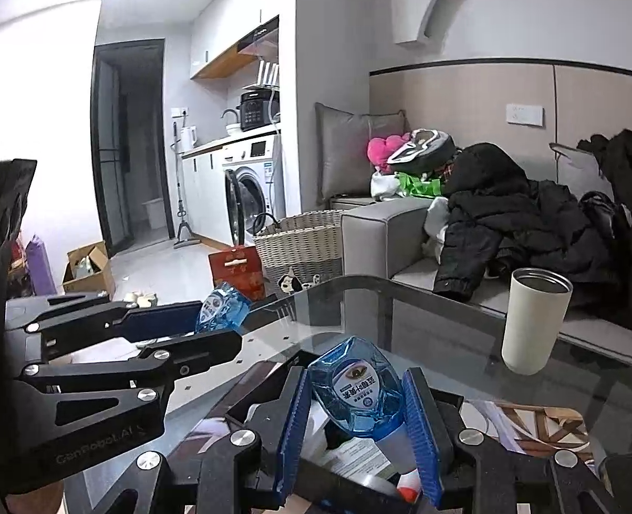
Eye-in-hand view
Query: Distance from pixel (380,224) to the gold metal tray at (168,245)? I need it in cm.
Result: not in view
